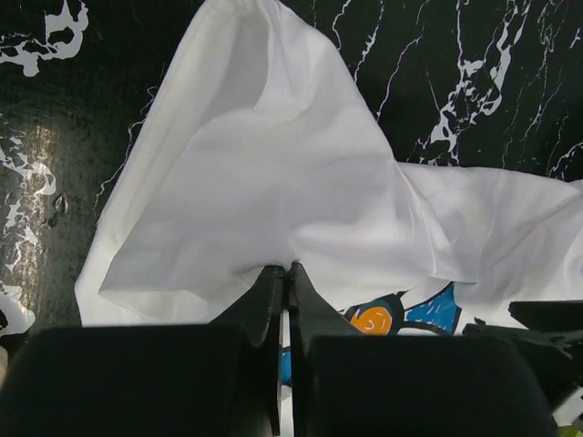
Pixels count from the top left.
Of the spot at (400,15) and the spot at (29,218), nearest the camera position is the spot at (29,218).
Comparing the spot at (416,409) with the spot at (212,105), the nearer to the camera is the spot at (416,409).
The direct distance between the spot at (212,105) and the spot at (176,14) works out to 4.9 centimeters.
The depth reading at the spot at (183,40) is 17.7 centimeters.
